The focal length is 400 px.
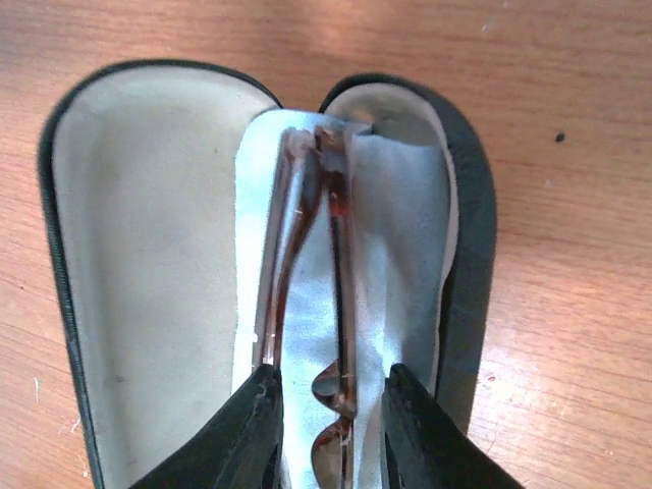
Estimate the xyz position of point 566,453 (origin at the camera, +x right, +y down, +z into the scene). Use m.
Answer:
(0.074, 0.065, 0.120)

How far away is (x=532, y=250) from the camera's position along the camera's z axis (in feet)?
0.343

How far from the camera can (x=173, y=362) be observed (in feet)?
0.368

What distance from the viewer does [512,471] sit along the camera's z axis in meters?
0.129

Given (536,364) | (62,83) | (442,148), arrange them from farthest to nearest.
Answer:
(62,83), (536,364), (442,148)

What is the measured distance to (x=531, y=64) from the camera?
0.299 feet

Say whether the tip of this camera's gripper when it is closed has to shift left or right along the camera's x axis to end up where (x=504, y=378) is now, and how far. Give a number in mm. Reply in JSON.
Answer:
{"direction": "right", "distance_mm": 53}

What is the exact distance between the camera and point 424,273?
0.090 meters

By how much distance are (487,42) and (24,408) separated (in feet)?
0.968

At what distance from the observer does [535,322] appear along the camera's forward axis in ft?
0.363

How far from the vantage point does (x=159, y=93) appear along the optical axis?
0.085 meters

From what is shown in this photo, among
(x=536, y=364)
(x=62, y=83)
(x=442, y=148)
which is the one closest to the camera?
(x=442, y=148)

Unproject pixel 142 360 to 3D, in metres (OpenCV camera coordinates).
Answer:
(-0.050, 0.032, 0.107)

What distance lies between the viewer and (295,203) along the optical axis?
0.296 feet

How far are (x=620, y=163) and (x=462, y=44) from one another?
0.152 ft

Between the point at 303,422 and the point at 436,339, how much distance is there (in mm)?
40

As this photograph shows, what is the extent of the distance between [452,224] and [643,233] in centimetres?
4.9

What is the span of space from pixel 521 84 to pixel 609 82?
1.8cm

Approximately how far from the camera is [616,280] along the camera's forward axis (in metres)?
0.100

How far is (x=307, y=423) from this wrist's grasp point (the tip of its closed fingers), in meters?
0.014

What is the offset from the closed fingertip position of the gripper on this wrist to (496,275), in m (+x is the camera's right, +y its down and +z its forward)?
(0.046, -0.023, 0.015)

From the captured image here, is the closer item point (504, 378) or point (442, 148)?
point (442, 148)

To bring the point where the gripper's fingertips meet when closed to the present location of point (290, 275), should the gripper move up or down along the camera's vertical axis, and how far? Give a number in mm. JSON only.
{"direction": "up", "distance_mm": 25}

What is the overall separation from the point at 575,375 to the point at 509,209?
52mm

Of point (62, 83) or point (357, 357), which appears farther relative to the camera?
point (62, 83)

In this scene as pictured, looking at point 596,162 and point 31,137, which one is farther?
point 31,137

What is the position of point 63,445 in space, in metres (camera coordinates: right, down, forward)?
(-0.154, 0.119, 0.232)
